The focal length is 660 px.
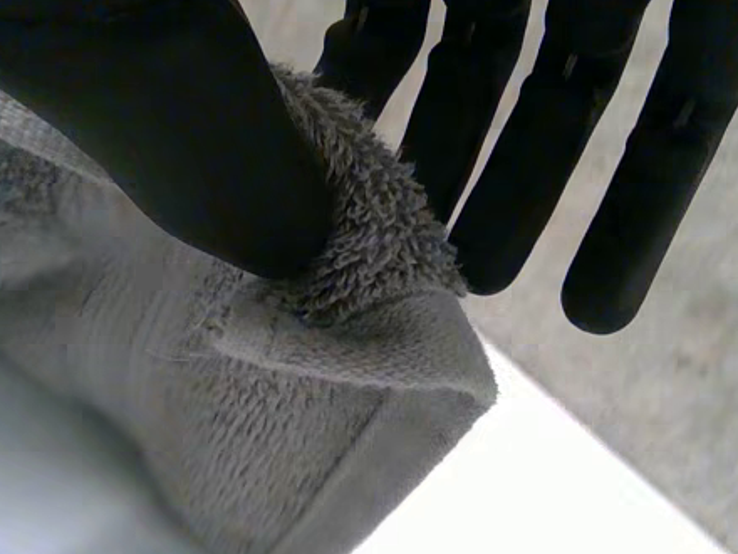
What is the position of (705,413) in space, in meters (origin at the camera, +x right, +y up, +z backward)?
(0.302, -0.123, -0.574)

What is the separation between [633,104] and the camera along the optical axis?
0.57 meters

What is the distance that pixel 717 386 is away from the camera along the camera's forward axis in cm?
56.8

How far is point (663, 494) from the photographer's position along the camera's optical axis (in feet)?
1.95

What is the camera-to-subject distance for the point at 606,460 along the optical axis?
1.883ft

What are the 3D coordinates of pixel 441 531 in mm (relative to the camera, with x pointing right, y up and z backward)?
(37, -127, -324)

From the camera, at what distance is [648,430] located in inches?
23.38

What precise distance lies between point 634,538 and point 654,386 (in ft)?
0.54

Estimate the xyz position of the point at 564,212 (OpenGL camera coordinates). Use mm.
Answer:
(181, 60, -607)

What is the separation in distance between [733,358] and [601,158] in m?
0.21

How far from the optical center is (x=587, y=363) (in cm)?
61.1

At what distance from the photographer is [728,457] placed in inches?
22.40

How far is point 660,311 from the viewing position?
581 millimetres

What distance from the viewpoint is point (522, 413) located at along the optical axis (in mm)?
537
